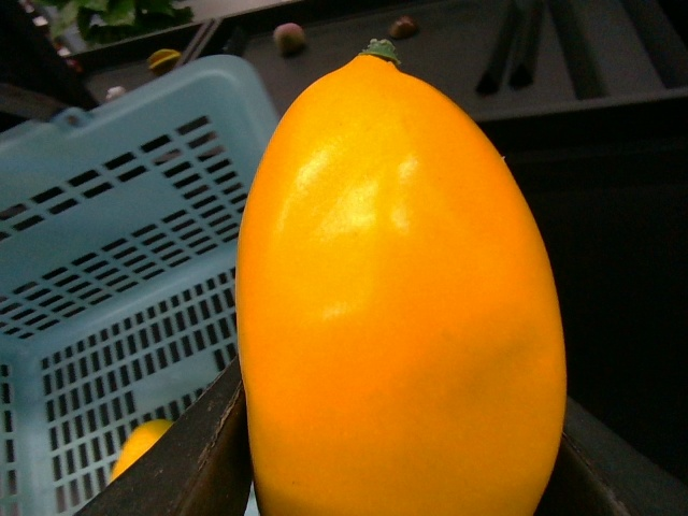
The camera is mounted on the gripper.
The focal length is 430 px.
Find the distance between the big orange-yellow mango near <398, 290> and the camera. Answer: ~5.9 centimeters
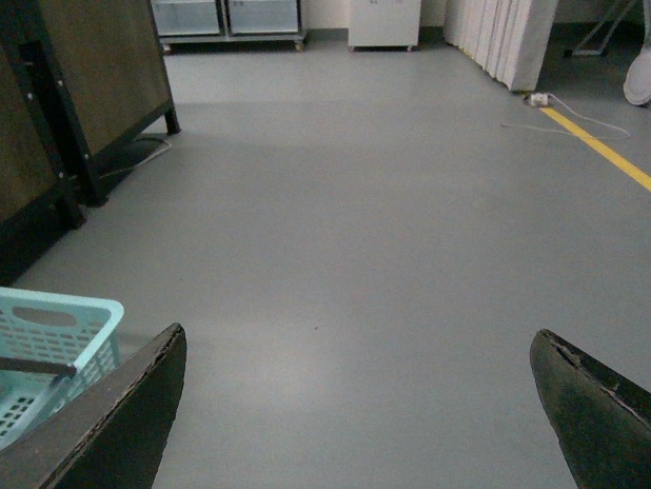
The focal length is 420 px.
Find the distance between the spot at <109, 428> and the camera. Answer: ~6.8 centimeters
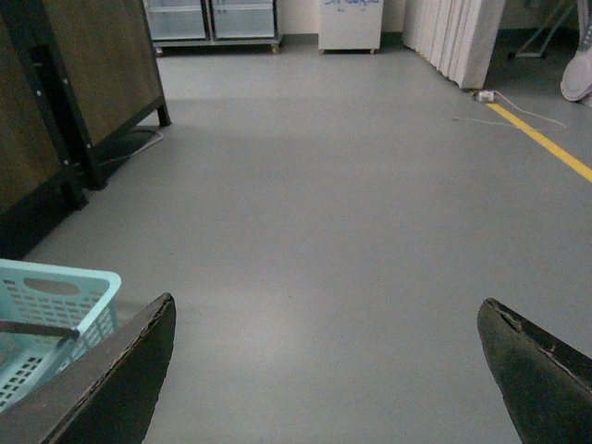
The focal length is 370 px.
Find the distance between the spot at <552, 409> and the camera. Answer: ~7.4 centimeters
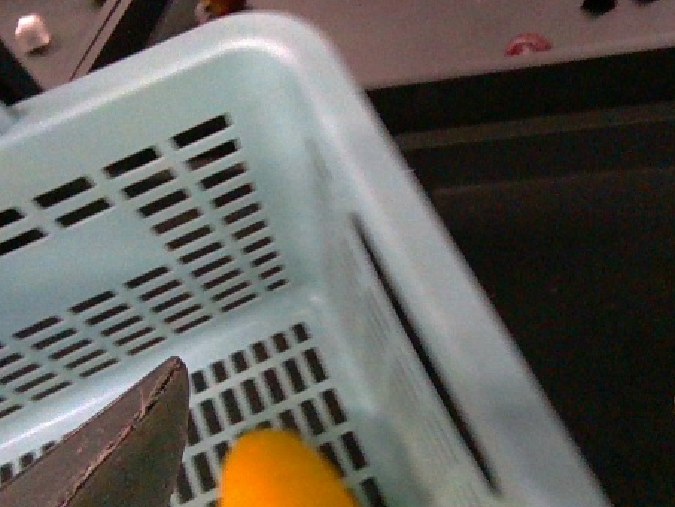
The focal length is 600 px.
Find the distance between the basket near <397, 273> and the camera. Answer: ~17.3 centimeters
